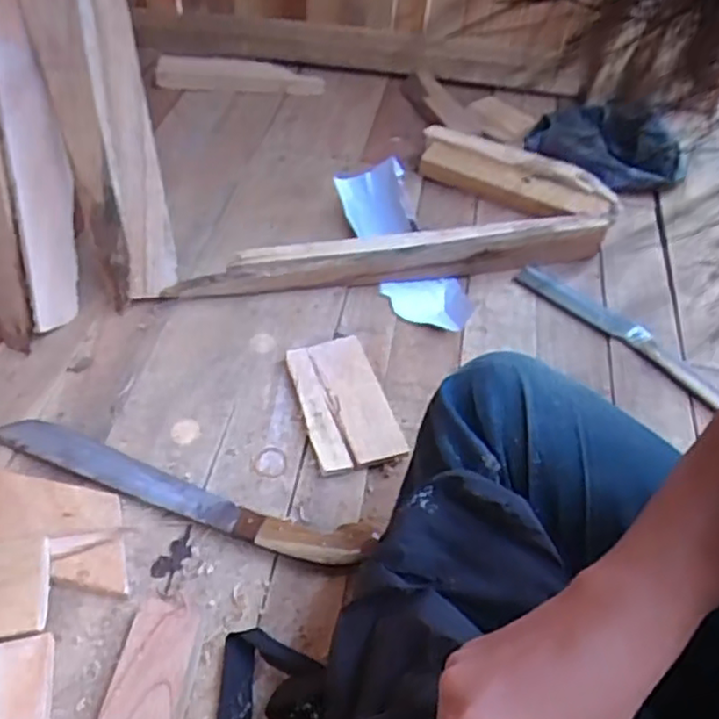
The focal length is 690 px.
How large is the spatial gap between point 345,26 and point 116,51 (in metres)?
0.771

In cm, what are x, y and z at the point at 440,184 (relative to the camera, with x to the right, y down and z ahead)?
(12.5, -27.2, 109.4)

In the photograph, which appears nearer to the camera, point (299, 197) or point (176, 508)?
point (176, 508)

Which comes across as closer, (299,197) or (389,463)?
(389,463)

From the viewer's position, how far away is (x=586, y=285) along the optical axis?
0.969m

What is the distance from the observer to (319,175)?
1.181 m

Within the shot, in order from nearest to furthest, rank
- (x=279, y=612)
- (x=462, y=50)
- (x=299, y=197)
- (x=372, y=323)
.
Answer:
(x=279, y=612)
(x=372, y=323)
(x=299, y=197)
(x=462, y=50)

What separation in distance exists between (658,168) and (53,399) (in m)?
0.958

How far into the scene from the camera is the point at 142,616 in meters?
0.592

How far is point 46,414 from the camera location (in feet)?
2.508

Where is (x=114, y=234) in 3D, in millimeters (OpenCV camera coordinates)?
(-301, -153, 843)

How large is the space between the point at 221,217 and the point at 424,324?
0.378m

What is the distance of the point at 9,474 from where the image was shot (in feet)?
2.240

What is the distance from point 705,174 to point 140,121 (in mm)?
850

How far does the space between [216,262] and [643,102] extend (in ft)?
2.580

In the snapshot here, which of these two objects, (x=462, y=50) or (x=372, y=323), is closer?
(x=372, y=323)

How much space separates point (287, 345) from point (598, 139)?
2.178 feet

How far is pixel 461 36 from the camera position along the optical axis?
4.500 ft

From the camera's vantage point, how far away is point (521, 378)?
571 millimetres

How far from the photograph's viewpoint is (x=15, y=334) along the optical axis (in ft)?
2.711

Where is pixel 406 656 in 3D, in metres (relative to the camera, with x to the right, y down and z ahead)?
(0.030, 0.190, 0.439)

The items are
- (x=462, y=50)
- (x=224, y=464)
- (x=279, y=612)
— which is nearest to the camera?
(x=279, y=612)

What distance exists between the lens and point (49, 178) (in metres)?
0.832
